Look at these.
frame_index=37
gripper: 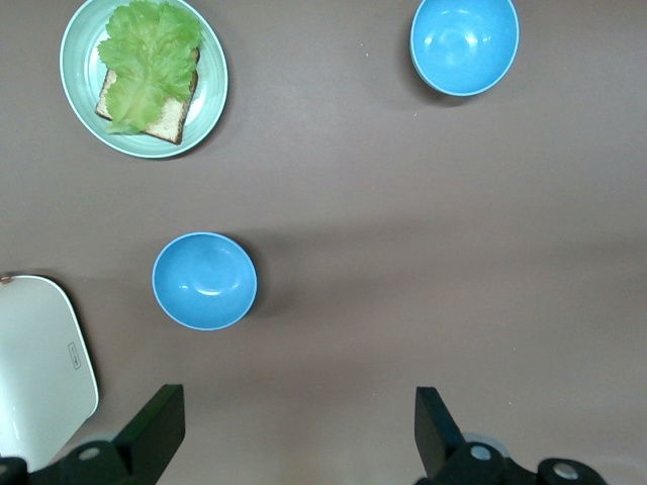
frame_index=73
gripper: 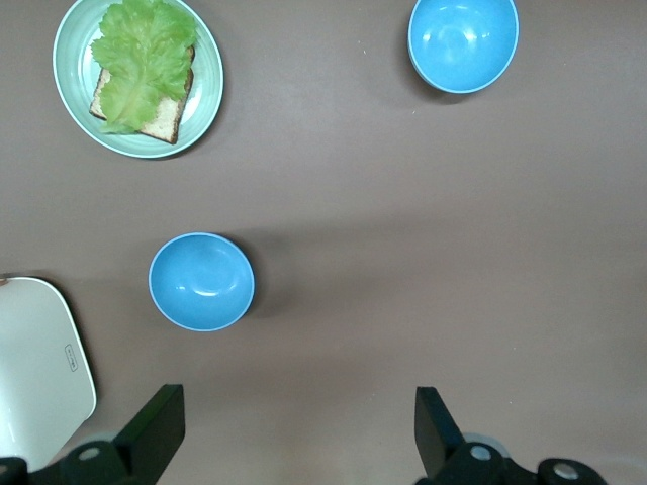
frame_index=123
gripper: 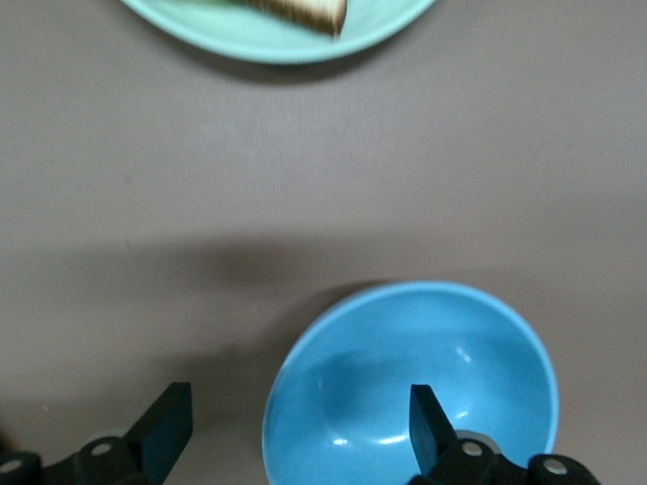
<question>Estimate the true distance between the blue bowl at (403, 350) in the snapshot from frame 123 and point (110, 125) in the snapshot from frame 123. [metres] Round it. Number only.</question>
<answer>0.18</answer>
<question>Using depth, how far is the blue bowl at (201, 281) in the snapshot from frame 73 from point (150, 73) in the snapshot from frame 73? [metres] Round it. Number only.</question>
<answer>0.27</answer>
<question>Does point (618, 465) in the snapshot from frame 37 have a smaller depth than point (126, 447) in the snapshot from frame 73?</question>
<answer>no</answer>
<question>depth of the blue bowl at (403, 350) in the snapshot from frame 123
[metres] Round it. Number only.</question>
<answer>0.21</answer>
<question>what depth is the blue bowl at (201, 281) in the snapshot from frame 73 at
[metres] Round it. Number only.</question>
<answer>0.54</answer>
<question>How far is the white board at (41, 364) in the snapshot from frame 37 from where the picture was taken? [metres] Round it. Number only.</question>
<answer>0.46</answer>
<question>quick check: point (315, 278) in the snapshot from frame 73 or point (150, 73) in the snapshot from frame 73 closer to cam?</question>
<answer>point (150, 73) in the snapshot from frame 73</answer>
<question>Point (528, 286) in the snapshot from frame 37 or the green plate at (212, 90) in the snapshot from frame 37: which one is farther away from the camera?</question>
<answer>point (528, 286) in the snapshot from frame 37</answer>
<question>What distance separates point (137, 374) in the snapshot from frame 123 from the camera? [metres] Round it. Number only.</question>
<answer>0.20</answer>
